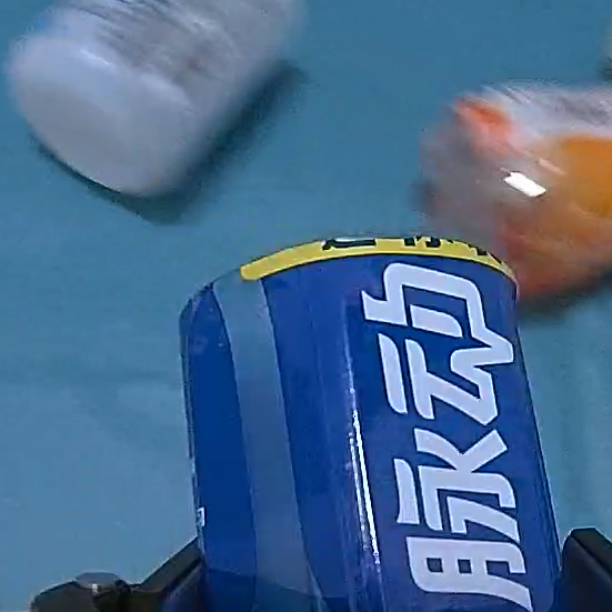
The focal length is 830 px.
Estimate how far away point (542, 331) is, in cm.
26.1
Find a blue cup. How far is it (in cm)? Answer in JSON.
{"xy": [374, 457], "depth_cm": 11.7}
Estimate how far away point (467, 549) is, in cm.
11.6
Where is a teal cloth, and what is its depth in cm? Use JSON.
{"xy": [30, 345], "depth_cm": 23.0}
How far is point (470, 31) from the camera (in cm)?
30.3
